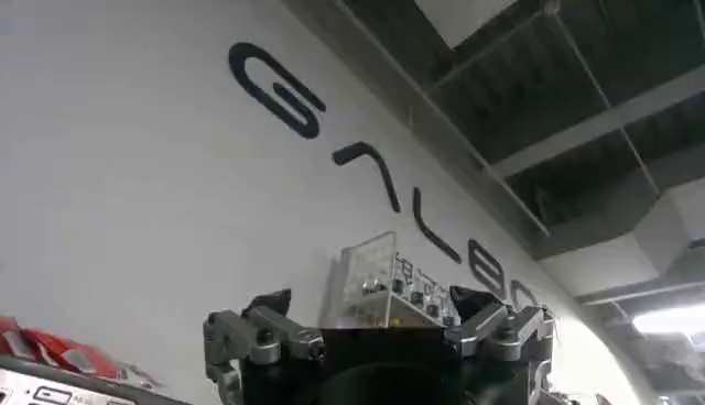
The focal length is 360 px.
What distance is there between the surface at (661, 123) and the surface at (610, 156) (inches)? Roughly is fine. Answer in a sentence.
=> The actual distance between the surface at (661, 123) and the surface at (610, 156) is close to 9 inches.
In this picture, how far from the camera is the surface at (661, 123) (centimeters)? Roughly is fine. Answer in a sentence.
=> The surface at (661, 123) is at a depth of 149 centimeters.
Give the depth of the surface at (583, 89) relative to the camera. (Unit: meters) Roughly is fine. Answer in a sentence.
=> The surface at (583, 89) has a depth from the camera of 1.50 meters.
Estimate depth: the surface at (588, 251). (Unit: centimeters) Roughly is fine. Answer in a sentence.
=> In this image, the depth of the surface at (588, 251) is roughly 158 centimeters.
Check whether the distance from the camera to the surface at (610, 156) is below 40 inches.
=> no
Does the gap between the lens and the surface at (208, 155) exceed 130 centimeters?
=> no
